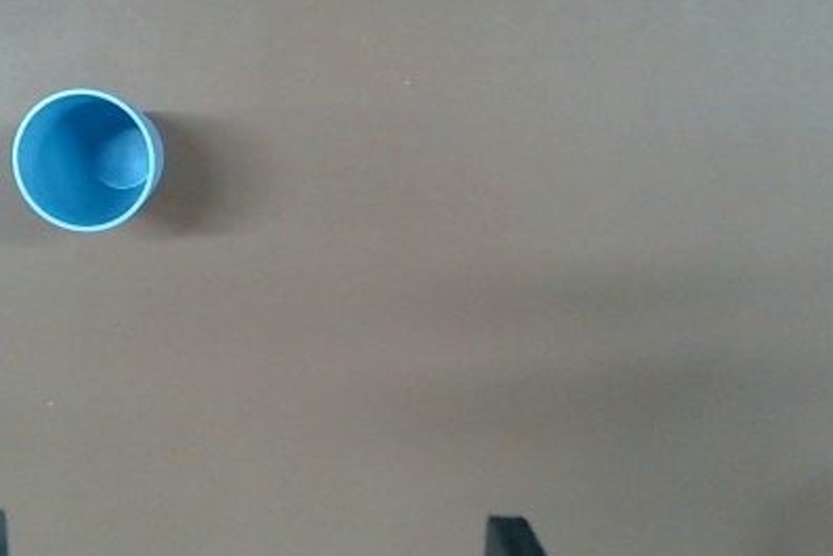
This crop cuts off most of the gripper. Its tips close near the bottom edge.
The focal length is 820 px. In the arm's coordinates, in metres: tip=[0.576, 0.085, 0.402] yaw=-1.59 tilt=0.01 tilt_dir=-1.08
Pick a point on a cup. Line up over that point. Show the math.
Cup: at (84, 147)
Where the gripper would land: (279, 262)
Gap right in the image ≈ -0.129 m
Gap up in the image ≈ 0.082 m
Image right, in the arm's axes = (cos(yaw), sin(yaw)) = (cos(-1.59), sin(-1.59)) = (-0.019, -1.000)
Image up, in the arm's axes = (-sin(yaw), cos(yaw)) = (1.000, -0.019)
Move = gap right * image right + gap up * image up = -0.129 * (-0.019, -1.000) + 0.082 * (1.000, -0.019) = (0.084, 0.127) m
New position = tip + move = (0.576, 0.085) + (0.084, 0.127) = (0.660, 0.212) m
Length of the move = sqrt(0.084^2 + 0.127^2) = 0.152 m
Lined up to begin with (within 0.02 m)? 0.152 >= 0.02, so no
